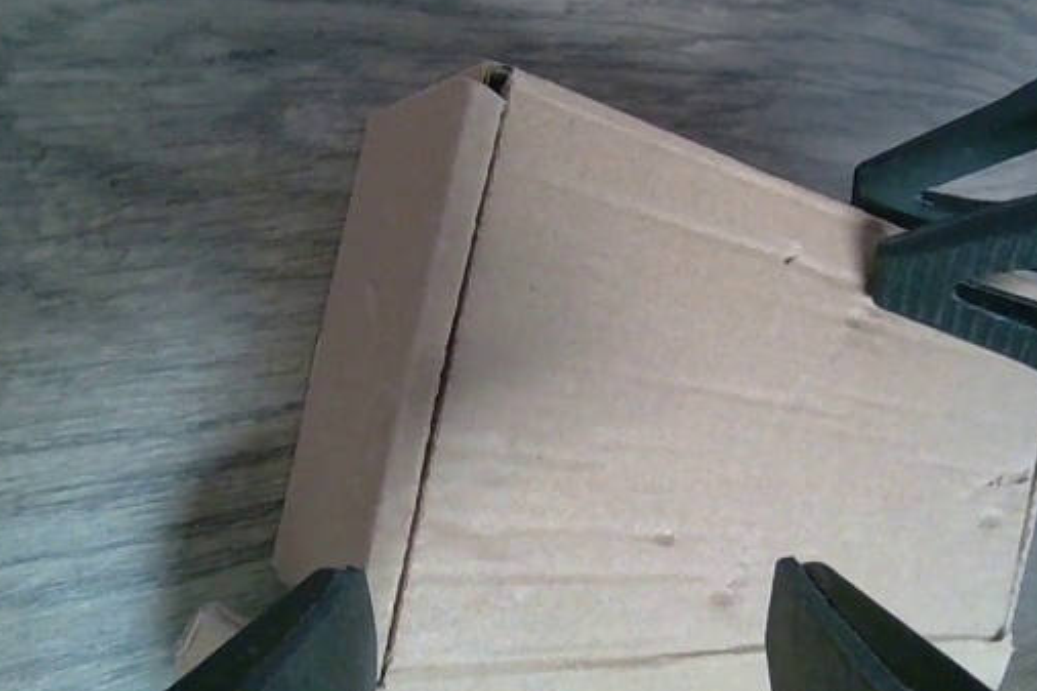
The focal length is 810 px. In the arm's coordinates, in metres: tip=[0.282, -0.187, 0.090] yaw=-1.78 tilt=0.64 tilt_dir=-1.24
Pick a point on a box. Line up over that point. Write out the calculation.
Box: at (611, 382)
Spot straight below the gripper: (461, 528)
Gap right in the picture ≈ 0.028 m
Gap up in the picture ≈ 0.019 m
Picture right, in the arm's axes = (cos(yaw), sin(yaw)) = (cos(-1.78), sin(-1.78)) = (-0.208, -0.978)
Picture up, in the arm's axes = (-sin(yaw), cos(yaw)) = (0.978, -0.208)
Move = gap right × picture right + gap up × picture up = 0.028 × (-0.208, -0.978) + 0.019 × (0.978, -0.208) = (0.013, -0.031) m
New position = tip + move = (0.282, -0.187) + (0.013, -0.031) = (0.295, -0.218) m
Distance to move = √(0.013² + (-0.031)²) = 0.034 m
Already lined up (within 0.02 m)? 0.034 ≥ 0.02, so no
